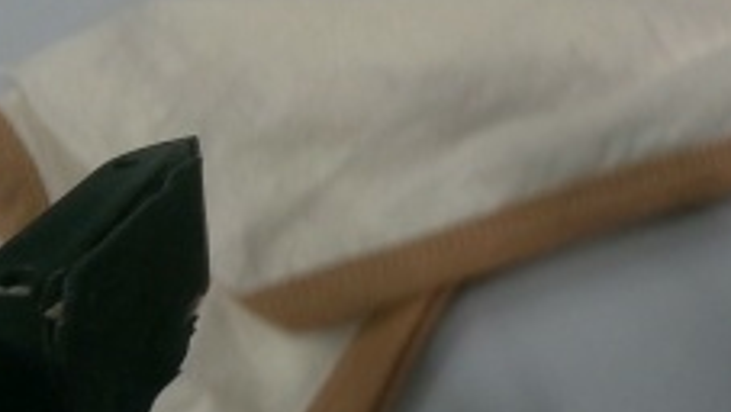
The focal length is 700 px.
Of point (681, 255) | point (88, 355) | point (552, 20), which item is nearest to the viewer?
point (88, 355)

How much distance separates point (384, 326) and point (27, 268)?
0.317 ft

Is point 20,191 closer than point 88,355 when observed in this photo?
No

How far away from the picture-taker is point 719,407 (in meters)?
0.14

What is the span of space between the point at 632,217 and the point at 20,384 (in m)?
0.13

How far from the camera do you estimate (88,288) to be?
0.230 feet

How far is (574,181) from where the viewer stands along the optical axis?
158 mm

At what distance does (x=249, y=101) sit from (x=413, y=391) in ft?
0.26

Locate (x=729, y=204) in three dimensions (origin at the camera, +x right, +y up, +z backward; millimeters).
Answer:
(84, 0, -155)

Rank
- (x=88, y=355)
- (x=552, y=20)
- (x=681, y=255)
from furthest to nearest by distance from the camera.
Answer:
(x=552, y=20) → (x=681, y=255) → (x=88, y=355)

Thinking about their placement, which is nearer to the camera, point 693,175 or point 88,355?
point 88,355

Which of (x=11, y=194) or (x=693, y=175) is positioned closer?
(x=693, y=175)

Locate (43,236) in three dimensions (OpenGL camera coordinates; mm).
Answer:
(-32, -3, -73)

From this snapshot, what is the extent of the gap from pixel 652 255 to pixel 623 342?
0.070 ft

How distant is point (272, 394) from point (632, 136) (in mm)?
100

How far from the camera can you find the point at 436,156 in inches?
6.54

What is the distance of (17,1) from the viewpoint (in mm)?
246

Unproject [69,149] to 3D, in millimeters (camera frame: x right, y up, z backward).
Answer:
(-73, 14, -180)

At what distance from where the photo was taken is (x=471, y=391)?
147mm

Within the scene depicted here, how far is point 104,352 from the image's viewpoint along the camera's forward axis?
7.3 cm

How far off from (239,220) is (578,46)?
0.09 metres

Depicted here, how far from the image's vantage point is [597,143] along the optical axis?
0.525ft

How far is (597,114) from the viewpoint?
0.16 m
